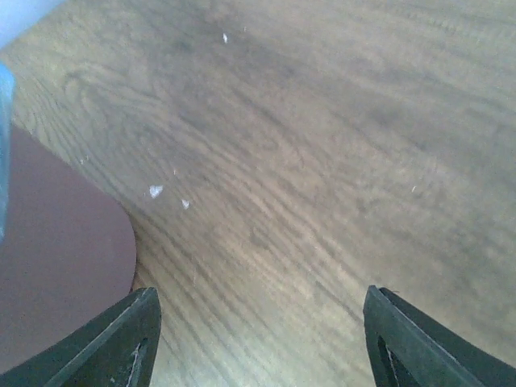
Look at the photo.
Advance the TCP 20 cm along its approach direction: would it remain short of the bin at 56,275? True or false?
False
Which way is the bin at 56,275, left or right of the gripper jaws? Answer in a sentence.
For alignment with the bin at 56,275, the direction of travel is left.
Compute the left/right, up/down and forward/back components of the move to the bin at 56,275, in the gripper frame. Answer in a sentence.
It's 12.2 cm to the left, 5.2 cm down and 7.5 cm forward in the gripper's frame.
